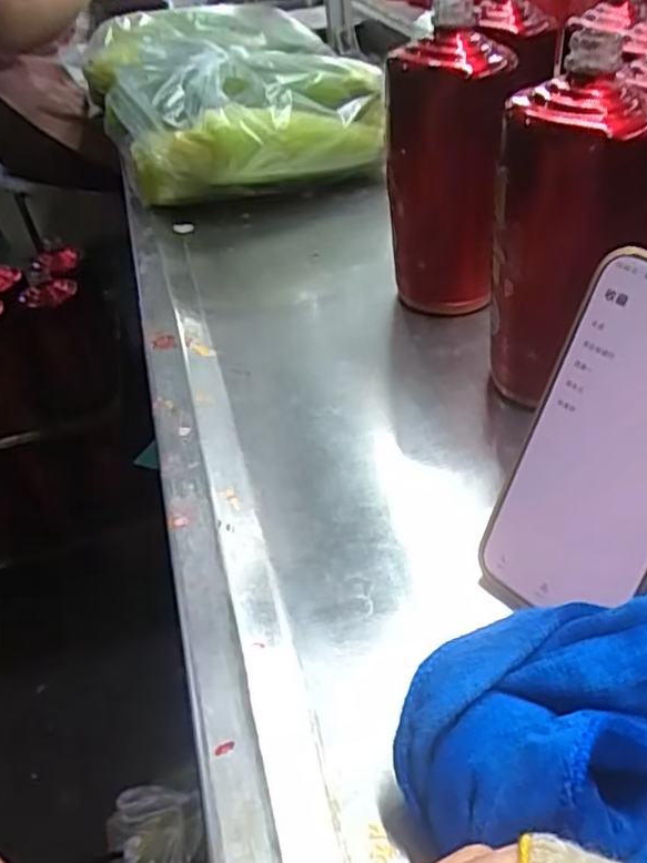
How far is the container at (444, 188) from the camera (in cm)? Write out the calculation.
Edge pixels: (451, 30), (451, 315)
Actual span ≈ 20.1 cm
Span in the image = 315 − 30 = 285 px
Focal length ≈ 720 px
Depth = focal length × actual span / span in the image = 720 × 20.1 / 285 = 50.8 cm
